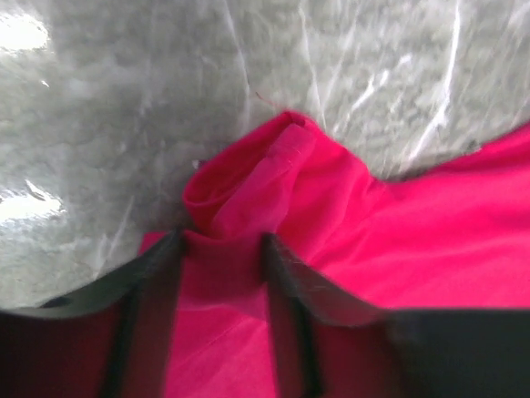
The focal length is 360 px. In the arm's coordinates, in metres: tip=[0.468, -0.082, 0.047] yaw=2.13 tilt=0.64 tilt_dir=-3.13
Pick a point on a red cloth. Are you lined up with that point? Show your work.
Red cloth: pixel (440, 239)
Where the gripper would land if lowered straight down: (223, 238)
Gap right in the image ≈ 0.160 m
Gap up in the image ≈ -0.039 m
Image right, in the arm's axes = (cos(yaw), sin(yaw)) = (cos(2.13), sin(2.13)) = (-0.531, 0.848)
Image up, in the arm's axes = (-sin(yaw), cos(yaw)) = (-0.848, -0.531)
Move = gap right * image right + gap up * image up = 0.160 * (-0.531, 0.848) + (-0.039) * (-0.848, -0.531) = (-0.052, 0.156) m
Target = tip + move = (0.468, -0.082) + (-0.052, 0.156) = (0.416, 0.074) m
Length of the move = sqrt((-0.052)^2 + 0.156^2) = 0.164 m
Lined up (within 0.02 m)? 0.164 >= 0.02, so no
